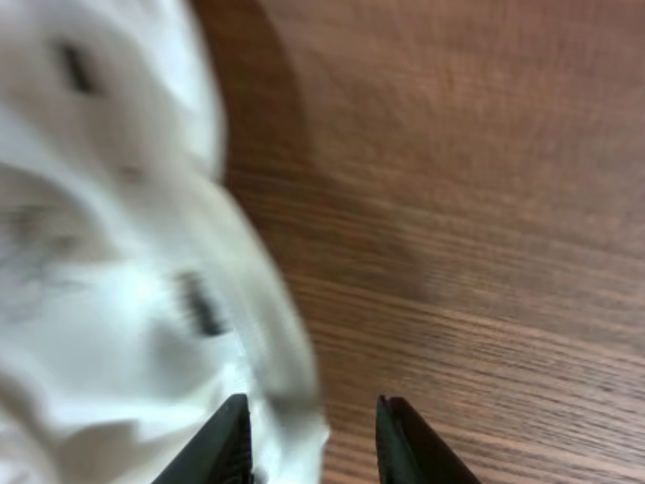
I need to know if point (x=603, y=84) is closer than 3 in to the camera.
no
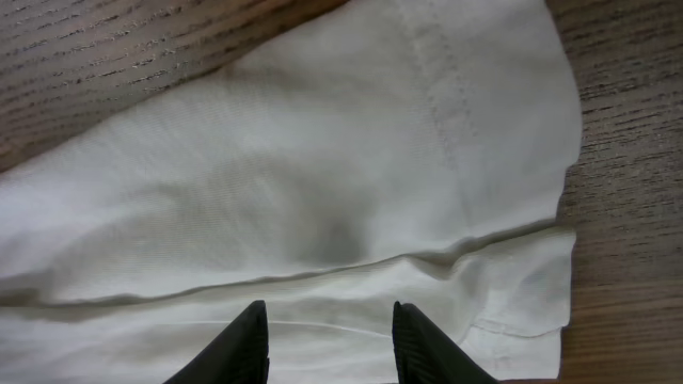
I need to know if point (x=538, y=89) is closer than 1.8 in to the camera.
no
